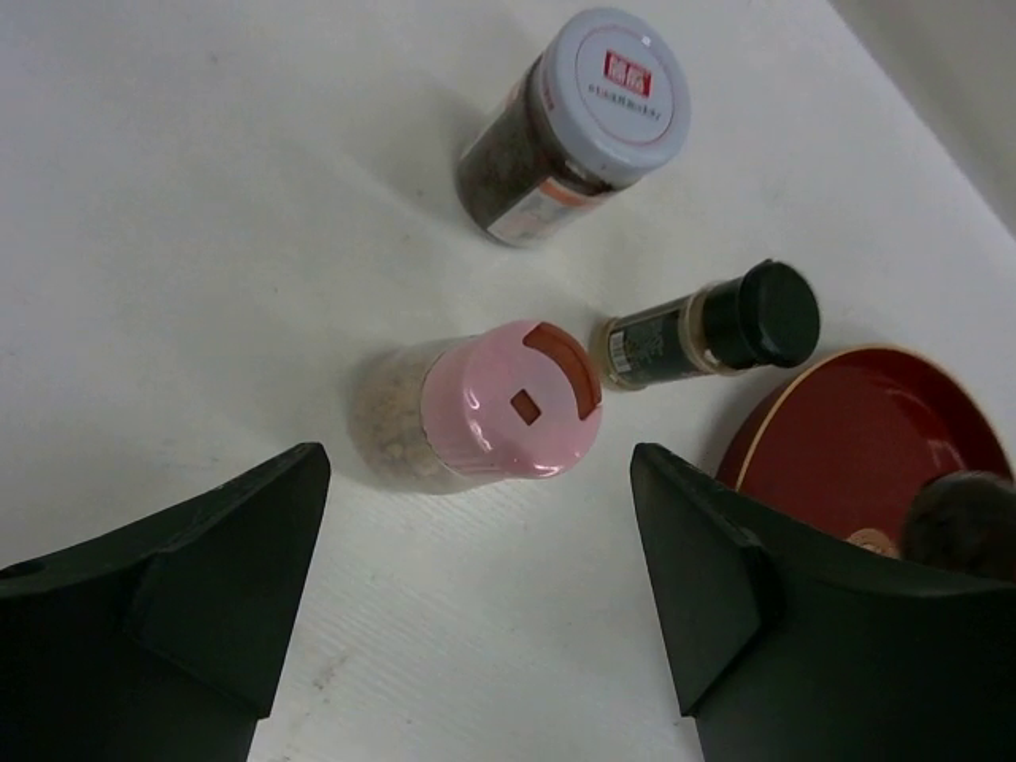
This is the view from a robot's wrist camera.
closest to cam between the red tray @ (837, 451) and the white-capped jar @ (597, 115)? -> white-capped jar
Looking at the white-capped jar @ (597, 115), how wide is it in mm? Just the number. -> 58
Can u tell how long the white-capped jar @ (597, 115) is
[mm] Just the number. -> 104
